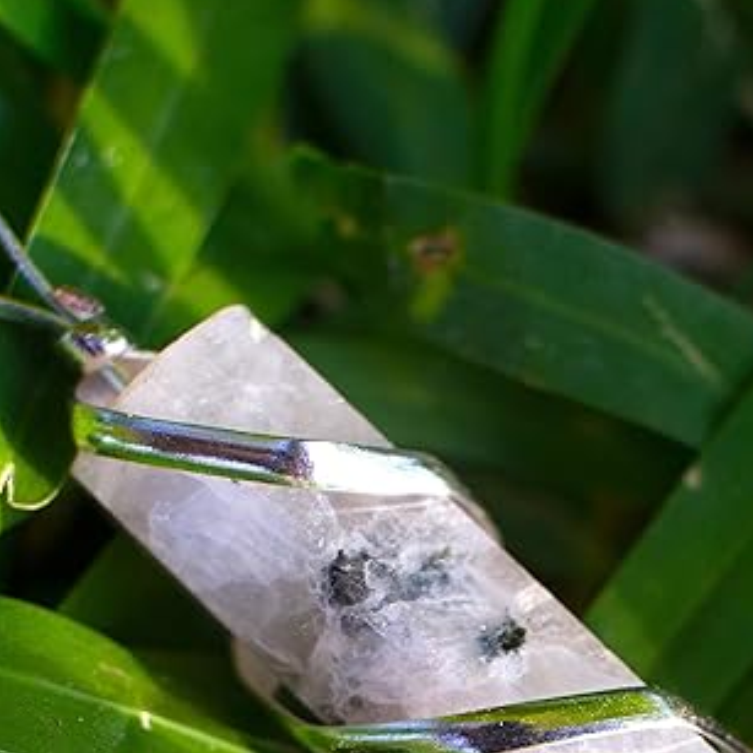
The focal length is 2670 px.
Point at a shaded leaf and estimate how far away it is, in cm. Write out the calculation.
Location: (540, 300)
Opposite edges: (300, 182), (737, 383)
Apparent span = √((737 − 300)² + (383 − 182)²) = 481 px
Actual span ≈ 1.9 cm
Distance = focal length × actual span ÷ apparent span = 2670 × 1.9 ÷ 481 = 10.5 cm
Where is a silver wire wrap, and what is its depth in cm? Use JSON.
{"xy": [408, 732], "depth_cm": 8.9}
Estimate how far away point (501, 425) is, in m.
0.110
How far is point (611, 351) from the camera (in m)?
0.106
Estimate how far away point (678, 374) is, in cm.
10.6
